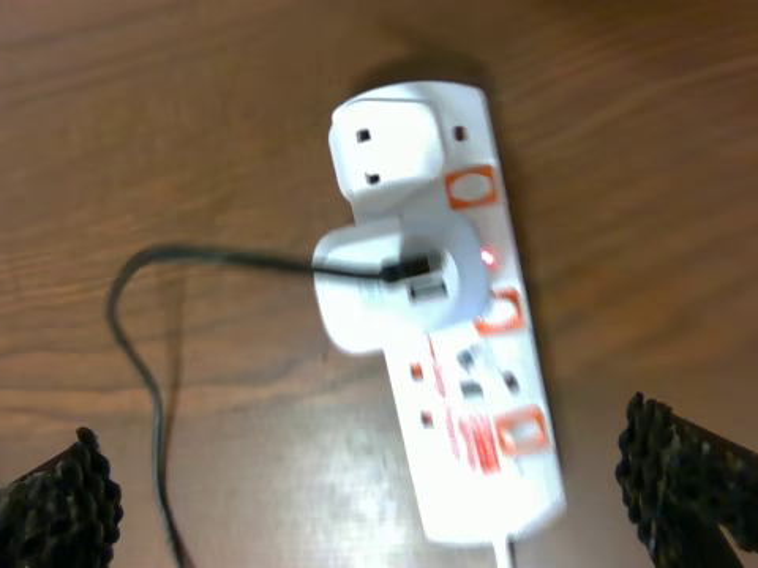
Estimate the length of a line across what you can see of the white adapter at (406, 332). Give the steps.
Actual size ~ 8.4 cm
Edge pixels: (339, 346), (527, 309)
Size in pixels = sqrt((527 - 339)**2 + (346 - 309)**2) = 192 px
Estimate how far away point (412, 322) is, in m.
0.195
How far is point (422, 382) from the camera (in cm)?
23.1
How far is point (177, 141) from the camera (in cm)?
27.6
